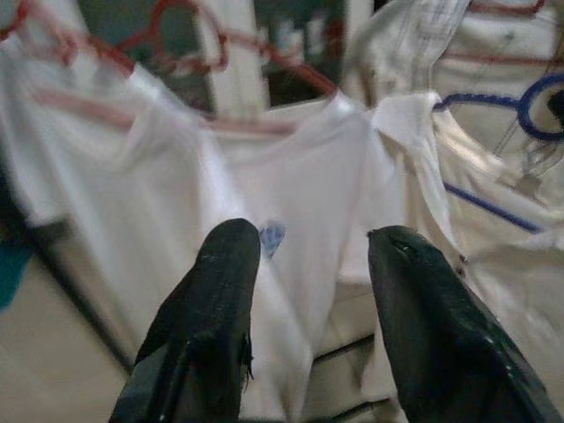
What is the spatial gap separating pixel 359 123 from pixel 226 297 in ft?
0.869

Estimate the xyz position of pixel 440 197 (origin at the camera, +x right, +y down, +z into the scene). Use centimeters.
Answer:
(17.0, -1.5, 39.7)

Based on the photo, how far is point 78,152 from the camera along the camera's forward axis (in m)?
0.321

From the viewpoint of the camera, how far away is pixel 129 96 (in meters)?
0.258

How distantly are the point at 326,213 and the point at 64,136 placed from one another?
0.833 feet

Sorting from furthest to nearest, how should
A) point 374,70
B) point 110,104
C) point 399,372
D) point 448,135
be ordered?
1. point 374,70
2. point 448,135
3. point 110,104
4. point 399,372

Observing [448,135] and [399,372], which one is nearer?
[399,372]

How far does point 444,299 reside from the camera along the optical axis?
0.064m

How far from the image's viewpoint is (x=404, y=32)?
479mm

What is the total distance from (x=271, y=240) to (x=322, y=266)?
0.065 meters

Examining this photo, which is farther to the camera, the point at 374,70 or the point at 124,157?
the point at 374,70

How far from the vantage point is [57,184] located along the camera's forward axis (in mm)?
360

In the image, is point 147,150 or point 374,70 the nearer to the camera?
point 147,150

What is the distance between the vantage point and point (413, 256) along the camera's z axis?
3.02 inches

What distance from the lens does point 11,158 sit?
0.355 meters

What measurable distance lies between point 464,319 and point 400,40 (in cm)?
50.7

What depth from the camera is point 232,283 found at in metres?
0.071

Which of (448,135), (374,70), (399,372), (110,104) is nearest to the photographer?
(399,372)

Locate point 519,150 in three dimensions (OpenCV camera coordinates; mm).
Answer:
(319, -85, 490)

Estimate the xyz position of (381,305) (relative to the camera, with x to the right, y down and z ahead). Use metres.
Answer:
(0.024, 0.024, 0.092)

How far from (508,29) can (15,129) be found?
575 mm

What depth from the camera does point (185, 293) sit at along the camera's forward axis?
0.225 feet

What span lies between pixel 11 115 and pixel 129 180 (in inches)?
5.22
